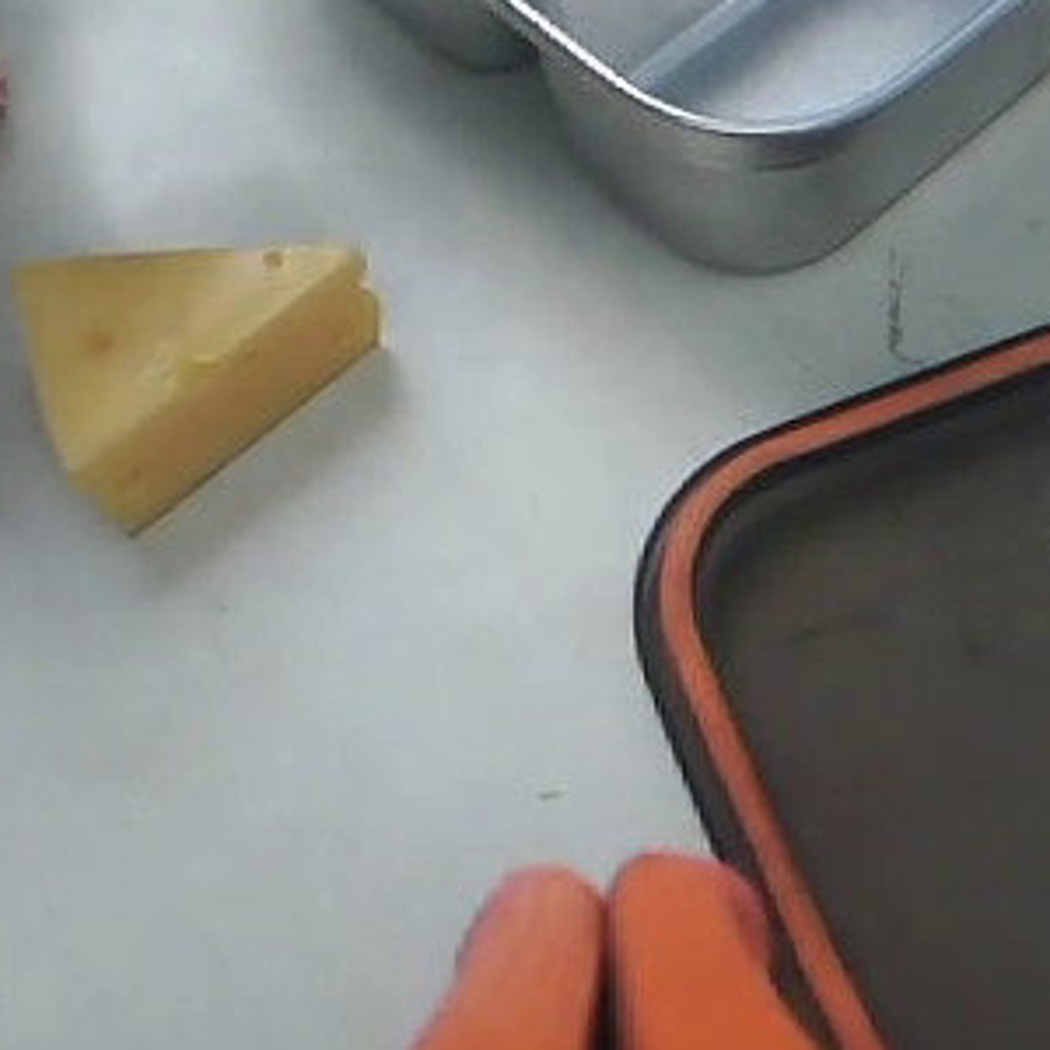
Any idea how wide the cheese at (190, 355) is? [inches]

Close to 2.4 in.

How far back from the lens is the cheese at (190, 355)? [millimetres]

Roughly 333 mm.

